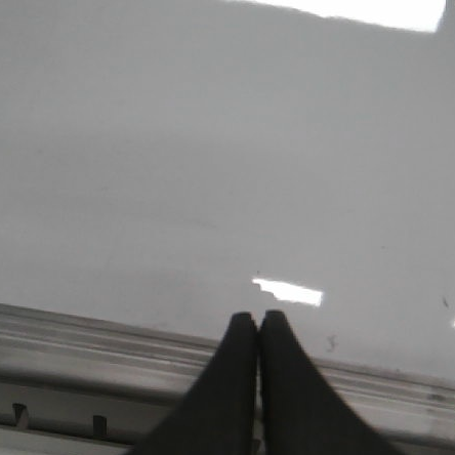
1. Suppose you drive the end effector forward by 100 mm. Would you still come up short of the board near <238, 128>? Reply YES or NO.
NO
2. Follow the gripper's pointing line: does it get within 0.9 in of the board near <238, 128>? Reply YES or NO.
NO
